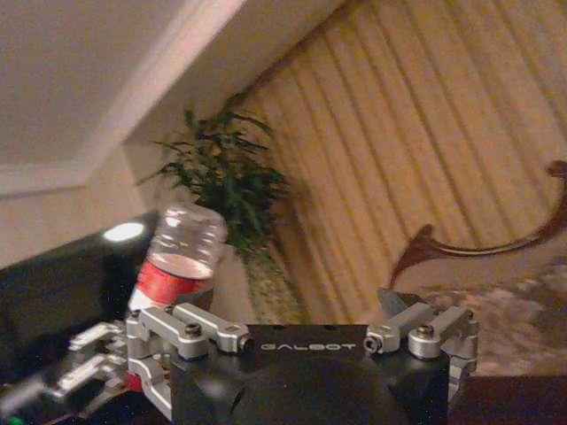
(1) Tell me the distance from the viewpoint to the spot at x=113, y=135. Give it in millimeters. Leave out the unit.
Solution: 2576
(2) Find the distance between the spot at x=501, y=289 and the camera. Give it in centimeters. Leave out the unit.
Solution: 129.5
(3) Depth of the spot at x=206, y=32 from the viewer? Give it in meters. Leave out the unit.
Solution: 1.881
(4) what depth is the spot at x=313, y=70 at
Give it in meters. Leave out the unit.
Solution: 2.431
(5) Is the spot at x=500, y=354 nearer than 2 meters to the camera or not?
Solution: Yes
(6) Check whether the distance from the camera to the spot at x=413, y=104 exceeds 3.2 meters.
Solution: No
